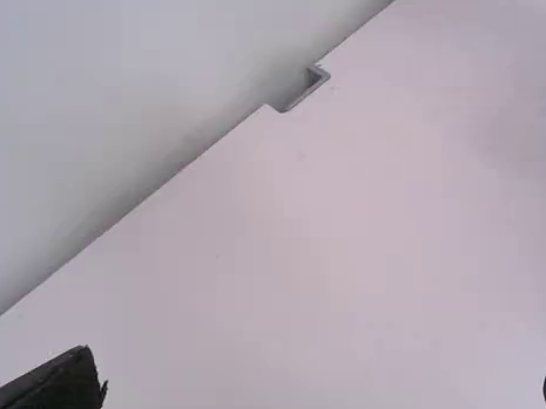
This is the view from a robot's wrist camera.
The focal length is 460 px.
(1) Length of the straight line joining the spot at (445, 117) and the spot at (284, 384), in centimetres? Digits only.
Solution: 25.2
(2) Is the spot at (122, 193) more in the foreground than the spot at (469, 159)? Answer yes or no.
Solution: No
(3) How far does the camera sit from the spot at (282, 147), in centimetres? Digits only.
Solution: 43.2
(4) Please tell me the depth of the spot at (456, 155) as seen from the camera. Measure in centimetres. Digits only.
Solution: 35.8
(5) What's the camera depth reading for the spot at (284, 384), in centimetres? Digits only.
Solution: 30.9
